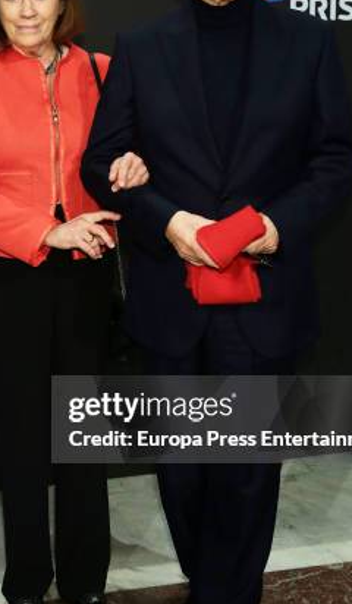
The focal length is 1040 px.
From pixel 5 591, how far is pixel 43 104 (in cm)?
131

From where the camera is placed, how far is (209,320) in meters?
2.32

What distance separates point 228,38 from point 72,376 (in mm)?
938

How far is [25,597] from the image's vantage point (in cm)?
279

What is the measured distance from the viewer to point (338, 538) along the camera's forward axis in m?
3.26

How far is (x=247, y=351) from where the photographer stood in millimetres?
2330

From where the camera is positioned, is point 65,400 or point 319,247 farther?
point 319,247

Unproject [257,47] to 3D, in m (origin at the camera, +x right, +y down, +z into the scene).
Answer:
(0.18, -0.55, 2.23)

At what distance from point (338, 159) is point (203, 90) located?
0.34 meters

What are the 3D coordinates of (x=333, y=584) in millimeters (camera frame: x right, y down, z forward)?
(449, 803, 2995)

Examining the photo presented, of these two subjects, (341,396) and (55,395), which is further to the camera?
(341,396)

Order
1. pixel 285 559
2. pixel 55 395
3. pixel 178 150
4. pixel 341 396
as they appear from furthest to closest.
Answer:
pixel 341 396, pixel 285 559, pixel 55 395, pixel 178 150

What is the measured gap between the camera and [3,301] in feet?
8.34

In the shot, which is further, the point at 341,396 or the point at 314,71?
the point at 341,396

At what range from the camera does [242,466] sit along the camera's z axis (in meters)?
2.42

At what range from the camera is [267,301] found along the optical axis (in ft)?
7.62

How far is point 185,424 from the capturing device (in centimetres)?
255

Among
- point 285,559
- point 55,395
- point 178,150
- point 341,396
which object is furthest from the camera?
point 341,396

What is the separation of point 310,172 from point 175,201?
0.31 m

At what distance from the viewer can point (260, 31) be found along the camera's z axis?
2.24 metres

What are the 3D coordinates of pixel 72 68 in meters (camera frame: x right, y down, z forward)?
(-0.25, -0.57, 2.53)

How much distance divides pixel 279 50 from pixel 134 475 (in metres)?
1.91

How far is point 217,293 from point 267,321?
156 mm
